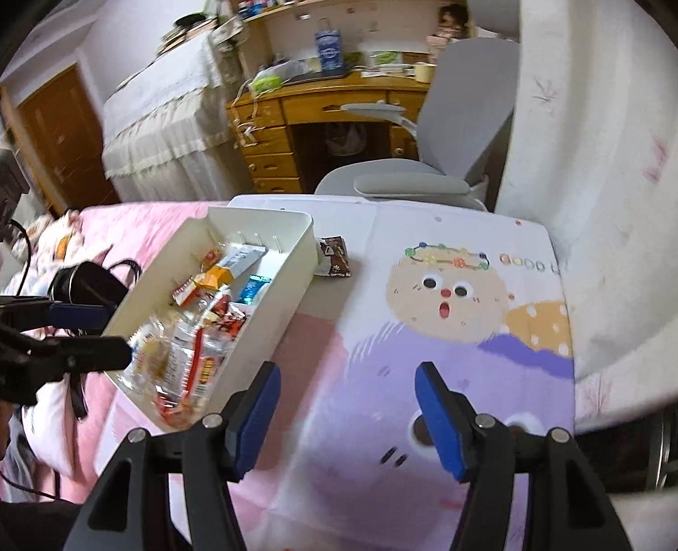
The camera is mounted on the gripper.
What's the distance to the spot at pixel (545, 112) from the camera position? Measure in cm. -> The spot at pixel (545, 112) lies at roughly 27.5 centimetres from the camera.
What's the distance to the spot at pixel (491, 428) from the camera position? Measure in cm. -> The spot at pixel (491, 428) lies at roughly 6.5 centimetres from the camera.
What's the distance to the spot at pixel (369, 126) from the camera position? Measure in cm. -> The spot at pixel (369, 126) lies at roughly 143.6 centimetres from the camera.
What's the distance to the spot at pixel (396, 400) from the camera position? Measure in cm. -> The spot at pixel (396, 400) lies at roughly 27.7 centimetres from the camera.
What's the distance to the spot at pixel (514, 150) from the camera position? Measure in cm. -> The spot at pixel (514, 150) lies at roughly 39.1 centimetres from the camera.
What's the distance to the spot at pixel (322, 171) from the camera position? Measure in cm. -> The spot at pixel (322, 171) lies at roughly 161.6 centimetres from the camera.
